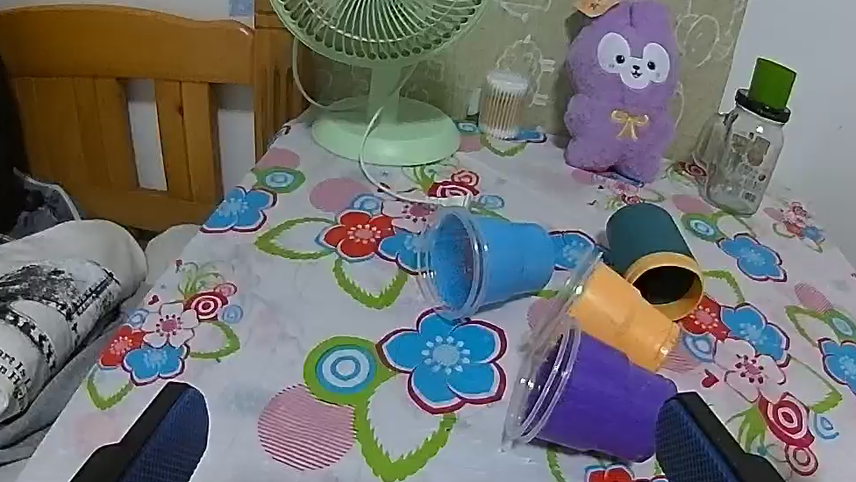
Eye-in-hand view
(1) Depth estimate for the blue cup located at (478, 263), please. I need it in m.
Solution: 0.343 metres.
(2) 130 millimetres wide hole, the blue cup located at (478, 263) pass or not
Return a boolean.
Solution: True
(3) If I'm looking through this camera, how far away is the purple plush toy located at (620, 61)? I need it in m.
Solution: 0.574 metres.
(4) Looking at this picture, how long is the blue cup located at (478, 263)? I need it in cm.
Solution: 9.6 centimetres.
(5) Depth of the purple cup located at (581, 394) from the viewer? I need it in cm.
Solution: 25.7 centimetres.
